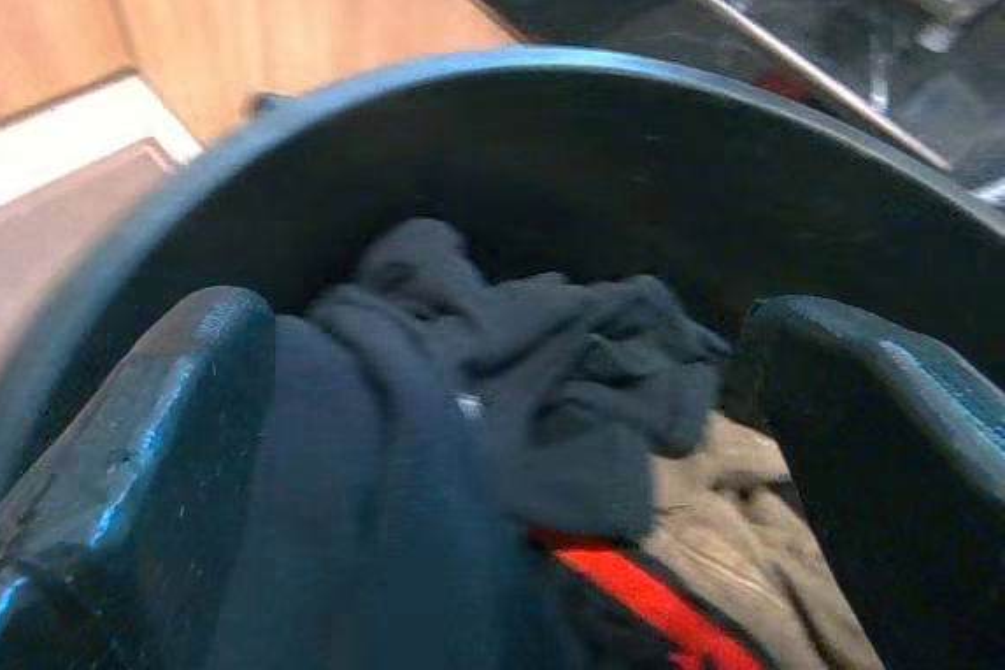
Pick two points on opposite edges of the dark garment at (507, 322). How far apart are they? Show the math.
True size ≈ 12.9 cm
Endpoints: (406, 223), (648, 458)
Apparent size = √((648 − 406)² + (458 − 223)²) = 337 px
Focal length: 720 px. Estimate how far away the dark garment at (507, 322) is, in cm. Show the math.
Distance from the camera = focal length × true size ÷ apparent size = 720 × 12.9 ÷ 337 = 27.6 cm
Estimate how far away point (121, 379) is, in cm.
7.2
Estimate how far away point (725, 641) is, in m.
0.254
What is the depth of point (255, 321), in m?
0.093
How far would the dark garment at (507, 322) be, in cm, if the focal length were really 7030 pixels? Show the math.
Distance from the camera = focal length × true size ÷ apparent size = 7030 × 12.9 ÷ 337 = 269.1 cm
